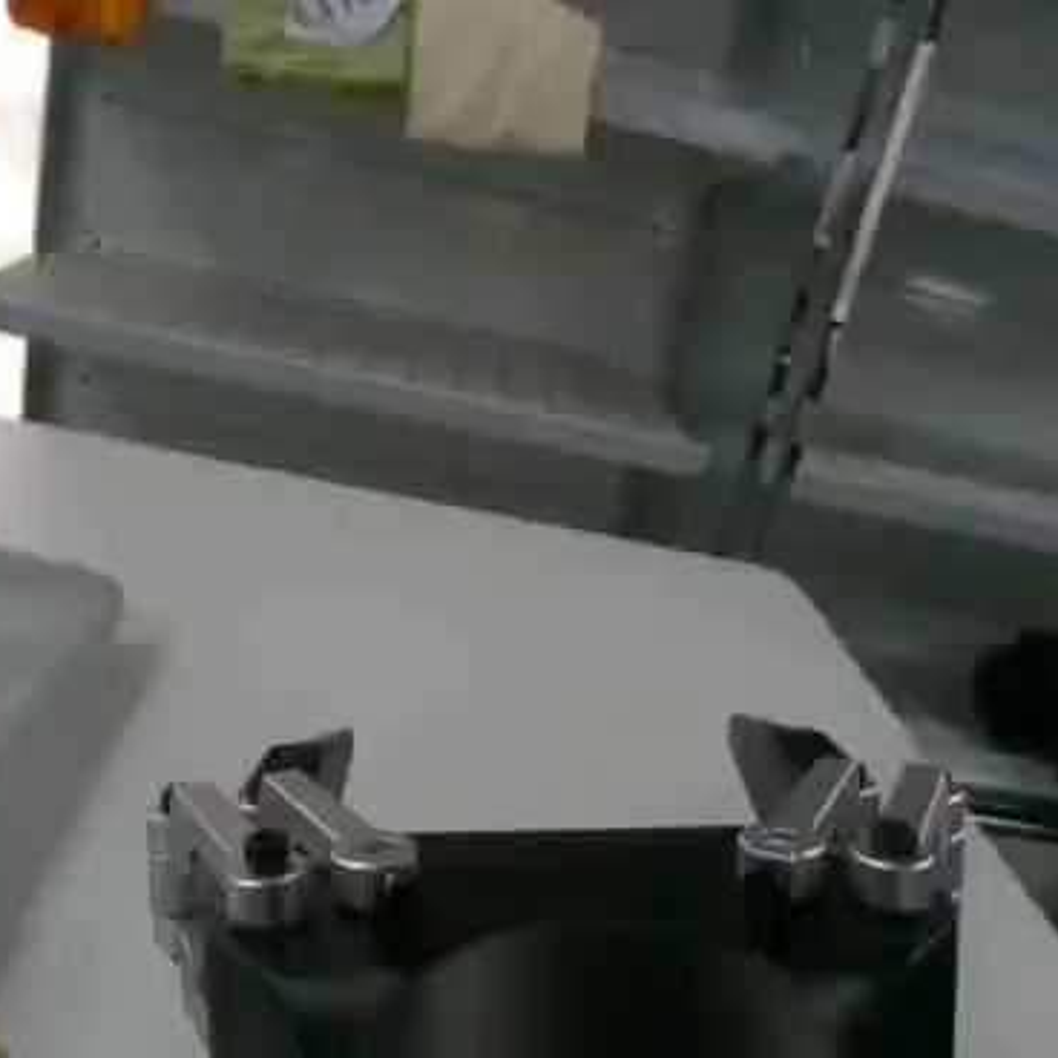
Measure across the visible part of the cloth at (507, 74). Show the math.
Real size ≈ 18.8 cm
Edges: (413, 67), (594, 81)
Apparent size = √((594 - 413)² + (81 - 67)²) = 182 px
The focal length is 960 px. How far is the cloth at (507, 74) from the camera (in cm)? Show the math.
Depth = focal length × real size / apparent size = 960 × 18.8 / 182 = 99.2 cm
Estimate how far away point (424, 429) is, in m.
1.46
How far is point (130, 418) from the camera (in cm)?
144.4
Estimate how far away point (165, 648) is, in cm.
36.5
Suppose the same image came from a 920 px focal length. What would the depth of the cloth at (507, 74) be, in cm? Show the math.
Depth = focal length × real size / apparent size = 920 × 18.8 / 182 = 95.0 cm
